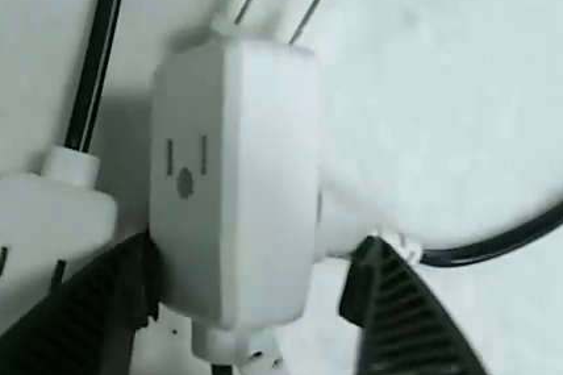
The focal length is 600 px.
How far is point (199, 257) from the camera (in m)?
0.126
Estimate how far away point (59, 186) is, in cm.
14.2
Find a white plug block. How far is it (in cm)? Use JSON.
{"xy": [237, 101], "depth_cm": 11.8}
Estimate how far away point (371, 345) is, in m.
0.097
